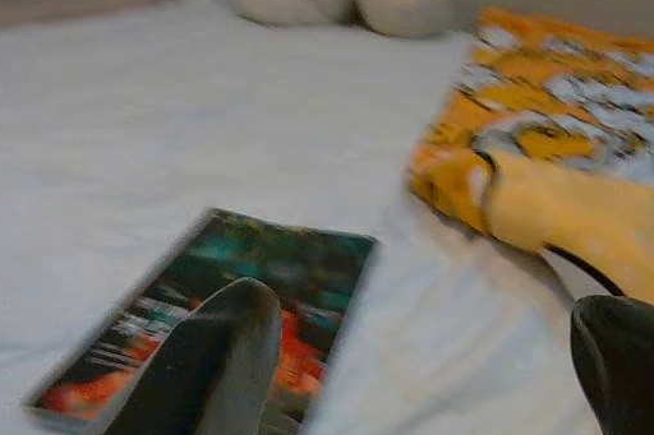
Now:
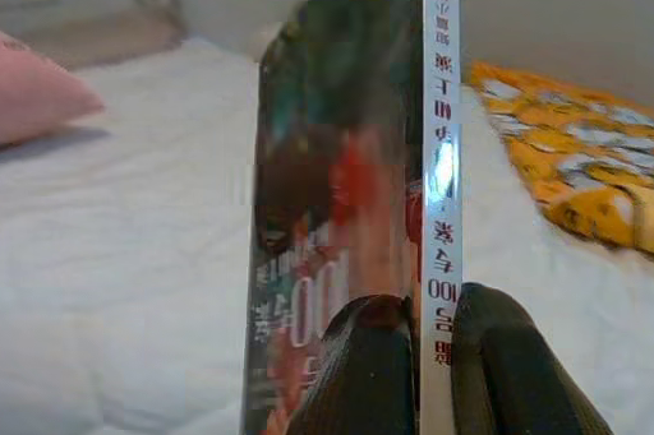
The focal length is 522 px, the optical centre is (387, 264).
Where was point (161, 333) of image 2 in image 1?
out of view
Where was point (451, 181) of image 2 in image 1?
moved
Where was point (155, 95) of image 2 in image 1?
[81, 51]
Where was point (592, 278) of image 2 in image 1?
[393, 276]
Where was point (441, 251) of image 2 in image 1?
moved
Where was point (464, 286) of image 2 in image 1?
on the gripper
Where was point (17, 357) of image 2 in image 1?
out of view
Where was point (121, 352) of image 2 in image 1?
out of view
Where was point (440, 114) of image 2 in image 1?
moved
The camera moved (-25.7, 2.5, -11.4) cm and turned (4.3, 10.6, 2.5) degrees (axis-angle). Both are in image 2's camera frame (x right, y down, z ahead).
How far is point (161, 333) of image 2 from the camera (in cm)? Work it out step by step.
In image 1: out of view, so can't triangulate
Depth ≈ 35.1 cm
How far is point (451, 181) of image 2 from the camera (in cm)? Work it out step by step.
In image 1: it moved, so can't triangulate
Depth ≈ 9.5 cm
